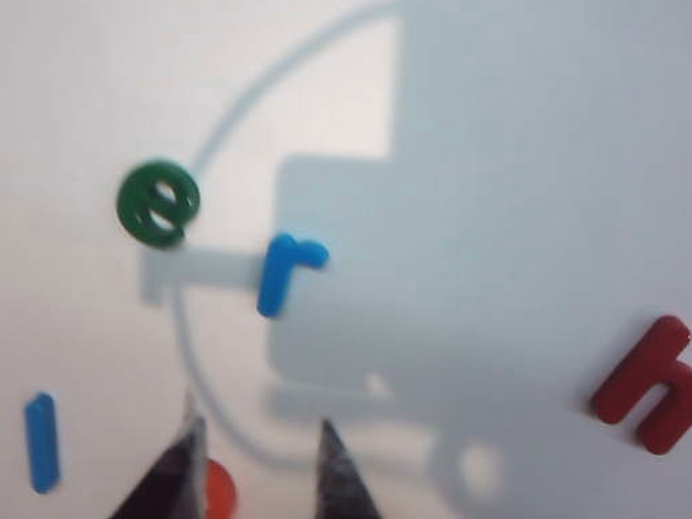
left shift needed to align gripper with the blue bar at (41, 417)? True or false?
true
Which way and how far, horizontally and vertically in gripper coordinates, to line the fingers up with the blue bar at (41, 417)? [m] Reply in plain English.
In the tool frame, pointing the fingers straight at the blue bar at (41, 417) calls for a shift of 0.079 m to the left and 0.080 m down.
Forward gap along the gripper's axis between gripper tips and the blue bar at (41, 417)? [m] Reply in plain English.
The forward distance from the fingertips along the tool axis to the blue bar at (41, 417) is 0.065 m.
